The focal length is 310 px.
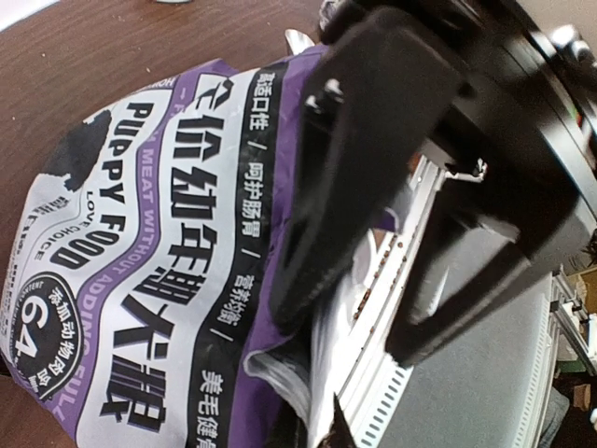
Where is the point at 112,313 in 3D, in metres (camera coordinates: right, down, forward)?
(-0.079, 0.032, 0.108)

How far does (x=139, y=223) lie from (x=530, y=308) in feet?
2.360

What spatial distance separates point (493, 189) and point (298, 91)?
11.0 cm

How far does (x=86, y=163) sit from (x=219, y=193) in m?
0.108

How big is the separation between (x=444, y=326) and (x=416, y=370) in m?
0.339

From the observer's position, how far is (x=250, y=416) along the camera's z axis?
0.092 m

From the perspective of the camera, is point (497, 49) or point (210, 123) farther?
point (210, 123)

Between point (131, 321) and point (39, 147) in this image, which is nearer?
point (131, 321)

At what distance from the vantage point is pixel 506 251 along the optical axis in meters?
0.087

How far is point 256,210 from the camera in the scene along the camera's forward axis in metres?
0.147

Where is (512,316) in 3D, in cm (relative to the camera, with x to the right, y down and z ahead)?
(40.4, 16.3, 51.3)

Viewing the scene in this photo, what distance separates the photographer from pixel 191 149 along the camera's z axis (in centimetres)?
15.7

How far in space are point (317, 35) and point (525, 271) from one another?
63.1cm

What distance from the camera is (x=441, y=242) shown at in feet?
0.386

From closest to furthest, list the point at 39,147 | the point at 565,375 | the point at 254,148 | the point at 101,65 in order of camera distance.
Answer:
the point at 254,148 < the point at 39,147 < the point at 101,65 < the point at 565,375

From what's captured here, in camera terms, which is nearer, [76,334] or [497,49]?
[497,49]

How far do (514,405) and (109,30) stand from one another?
0.958m

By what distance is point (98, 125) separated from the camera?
0.178 meters

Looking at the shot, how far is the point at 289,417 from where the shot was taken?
67 mm

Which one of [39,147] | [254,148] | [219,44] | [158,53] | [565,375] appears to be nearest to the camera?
[254,148]

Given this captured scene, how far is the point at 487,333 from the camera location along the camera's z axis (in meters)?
0.463

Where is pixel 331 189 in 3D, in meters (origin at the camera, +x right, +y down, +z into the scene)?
(0.005, -0.009, 0.063)

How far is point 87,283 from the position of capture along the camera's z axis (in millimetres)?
117
